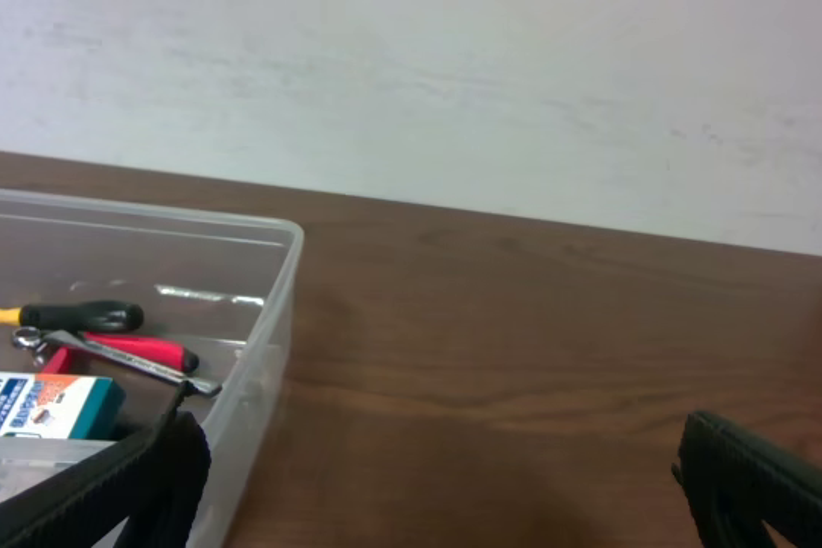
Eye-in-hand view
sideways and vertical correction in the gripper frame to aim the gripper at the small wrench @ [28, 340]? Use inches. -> left 10.4 inches, then down 3.9 inches
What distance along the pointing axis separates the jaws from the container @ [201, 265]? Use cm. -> about 22.7 centimeters
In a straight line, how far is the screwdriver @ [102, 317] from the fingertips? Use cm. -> about 31.8 centimeters
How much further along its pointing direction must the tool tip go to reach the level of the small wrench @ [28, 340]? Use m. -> about 0.192 meters
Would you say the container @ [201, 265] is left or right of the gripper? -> left
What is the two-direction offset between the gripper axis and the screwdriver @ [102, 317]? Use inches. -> left 8.8 inches, then down 3.6 inches
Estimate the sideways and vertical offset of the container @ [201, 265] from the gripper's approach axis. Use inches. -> left 6.3 inches, then down 2.4 inches
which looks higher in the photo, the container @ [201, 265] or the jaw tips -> the container @ [201, 265]
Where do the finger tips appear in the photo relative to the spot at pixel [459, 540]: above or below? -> above
